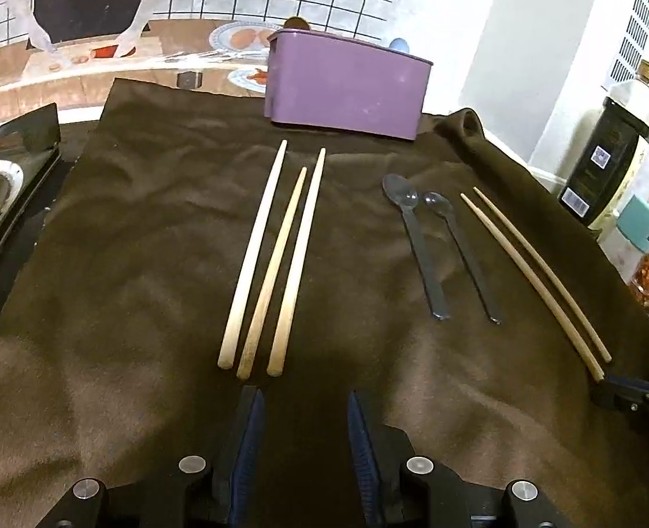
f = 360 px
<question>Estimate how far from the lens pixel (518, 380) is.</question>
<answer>7.2 inches</answer>
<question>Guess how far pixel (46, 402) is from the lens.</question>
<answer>4.2 inches</answer>
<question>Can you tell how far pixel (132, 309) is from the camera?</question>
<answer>6.3 inches</answer>
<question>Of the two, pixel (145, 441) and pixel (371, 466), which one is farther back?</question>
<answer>pixel (145, 441)</answer>
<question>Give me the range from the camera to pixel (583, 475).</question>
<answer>5.5 inches</answer>
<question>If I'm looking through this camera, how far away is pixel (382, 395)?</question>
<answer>6.2 inches</answer>
